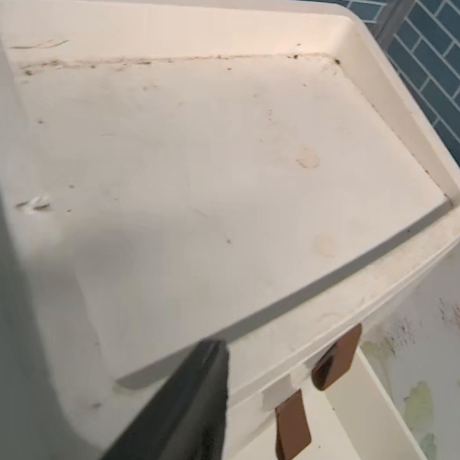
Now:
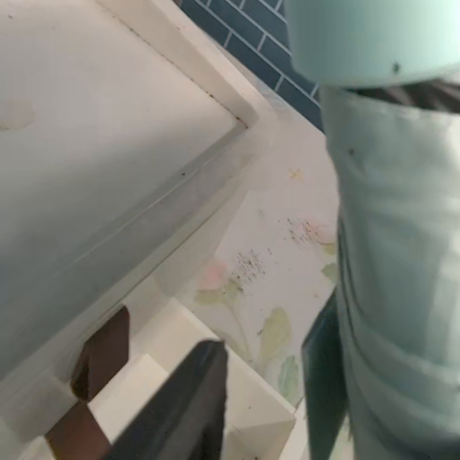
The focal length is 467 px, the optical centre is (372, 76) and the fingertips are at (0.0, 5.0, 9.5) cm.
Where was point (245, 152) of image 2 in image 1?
[456, 226]
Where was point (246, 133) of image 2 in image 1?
[455, 210]
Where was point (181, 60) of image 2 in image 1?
[407, 138]
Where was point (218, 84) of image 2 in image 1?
[435, 164]
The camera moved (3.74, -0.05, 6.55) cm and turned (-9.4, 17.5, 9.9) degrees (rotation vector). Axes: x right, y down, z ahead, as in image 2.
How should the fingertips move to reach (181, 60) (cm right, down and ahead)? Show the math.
In image 1: (407, 138)
Lens distortion: small
Without the rotation = (407, 138) rotated by (9.4, -17.5, -9.9) degrees = (267, 67)
Disparity in x = 267 - 181 = 86 px
Pixels from centre = 267 - 372 = -105 px
Depth = (focal length * move right - pixels from centre * move ahead) / disparity = (467 * 3.74 - (-105) * 6.55) / 86 = (1746.58 - (-687.75)) / 86 = 2434.33 / 86 = 28.3 cm
Right of the camera = (x - centre x) * depth / focal length = (181 - 372) * 28.3 / 467 = -11.6 cm
Down from the camera = (y - centre y) * depth / focal length = (60 - 76) * 28.3 / 467 = -1.0 cm
Offset = (right, down, depth) - fingertips = (-11.6, -1.0, 28.3) - (0.0, 5.0, 9.5) = (-11.6, -6.0, 18.8) cm
Between the fingers? no
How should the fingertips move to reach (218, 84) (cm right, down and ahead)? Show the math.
In image 1: (435, 164)
Lens distortion: small
Without the rotation = (435, 164) rotated by (9.4, -17.5, -9.9) degrees = (299, 87)
Disparity in x = 299 - 218 = 81 px
Pixels from centre = 299 - 372 = -73 px
Depth = (focal length * move right - pixels from centre * move ahead) / disparity = (467 * 3.74 - (-73) * 6.55) / 81 = (1746.58 - (-478.15)) / 81 = 2224.73 / 81 = 27.5 cm
Right of the camera = (x - centre x) * depth / focal length = (218 - 372) * 27.5 / 467 = -9.1 cm
Down from the camera = (y - centre y) * depth / focal length = (84 - 76) * 27.5 / 467 = 0.5 cm
Offset = (right, down, depth) - fingertips = (-9.1, 0.5, 27.5) - (0.0, 5.0, 9.5) = (-9.1, -4.5, 18.0) cm
Between the fingers? no
